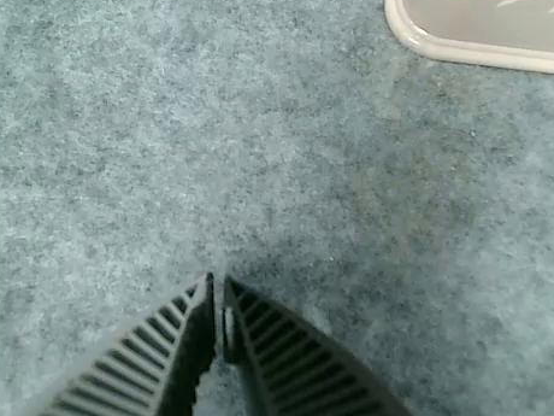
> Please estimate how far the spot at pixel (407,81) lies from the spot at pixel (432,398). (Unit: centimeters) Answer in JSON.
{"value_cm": 9.2}
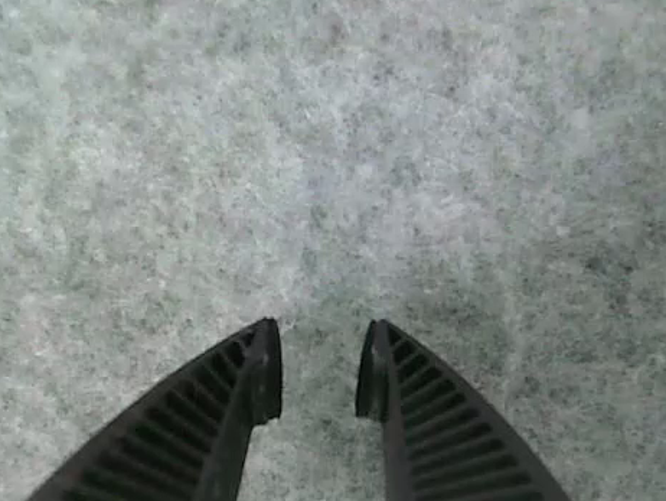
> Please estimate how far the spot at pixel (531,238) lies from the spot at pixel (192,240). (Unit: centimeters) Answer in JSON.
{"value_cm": 7.2}
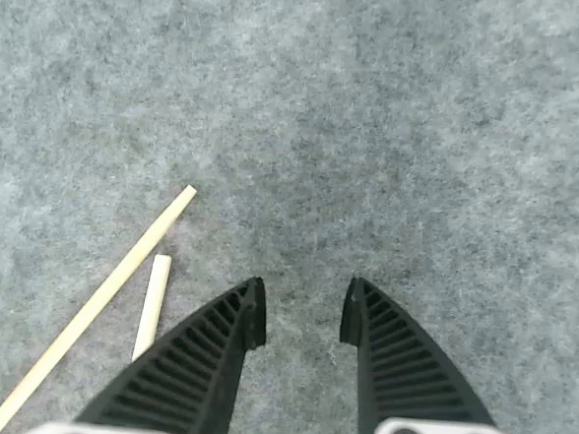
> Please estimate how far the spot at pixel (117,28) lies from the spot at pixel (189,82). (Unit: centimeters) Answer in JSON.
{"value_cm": 3.7}
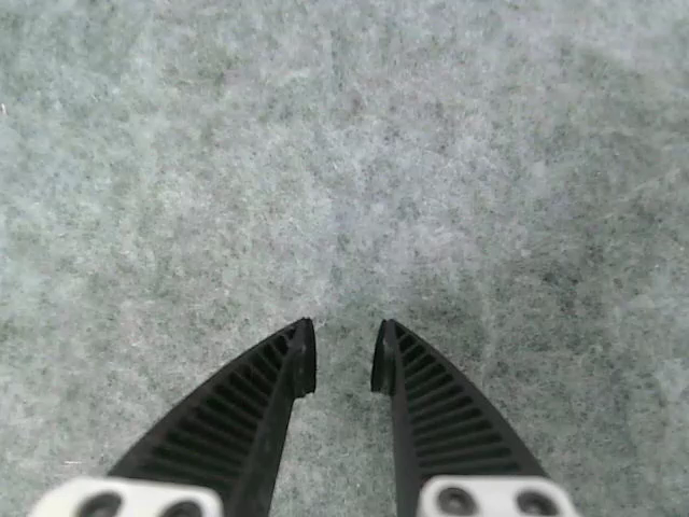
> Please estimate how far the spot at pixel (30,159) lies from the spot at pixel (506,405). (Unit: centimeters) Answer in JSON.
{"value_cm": 15.5}
